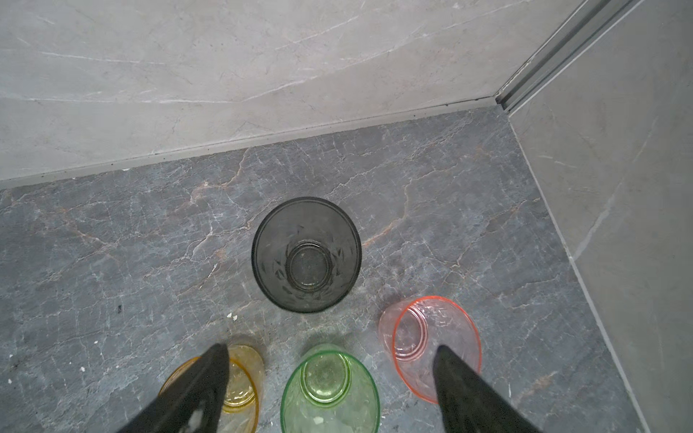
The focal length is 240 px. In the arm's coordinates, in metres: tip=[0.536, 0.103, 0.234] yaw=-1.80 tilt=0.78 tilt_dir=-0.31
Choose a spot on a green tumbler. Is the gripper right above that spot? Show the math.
Green tumbler: pixel (330, 400)
Where the gripper would land: (321, 318)
Gap right in the picture: about 0.014 m
Gap up in the picture: about -0.083 m
Picture right, in the arm's axes = (cos(yaw), sin(yaw)) = (cos(-1.80), sin(-1.80)) = (-0.227, -0.974)
Picture up, in the arm's axes = (-sin(yaw), cos(yaw)) = (0.974, -0.227)
Move = gap right * picture right + gap up * picture up = 0.014 * (-0.227, -0.974) + (-0.083) * (0.974, -0.227) = (-0.084, 0.005) m
Goal = tip + move = (0.536, 0.103) + (-0.084, 0.005) = (0.452, 0.108) m
Distance to move = sqrt((-0.084)^2 + 0.005^2) = 0.084 m
Lined up (within 0.02 m)? 0.084 >= 0.02, so no
